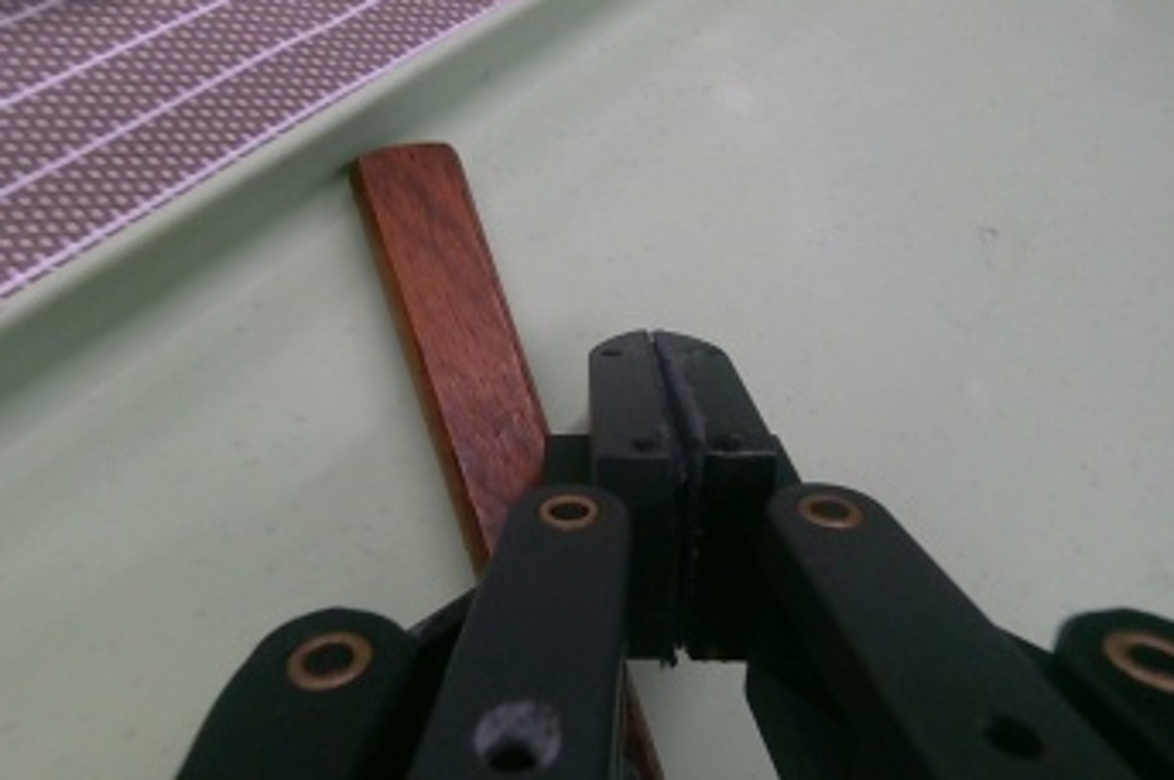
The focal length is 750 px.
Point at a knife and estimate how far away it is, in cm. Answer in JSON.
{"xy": [453, 343], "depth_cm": 10.6}
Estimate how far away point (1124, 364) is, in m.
0.150
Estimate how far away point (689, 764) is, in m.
0.099
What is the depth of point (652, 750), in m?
0.097
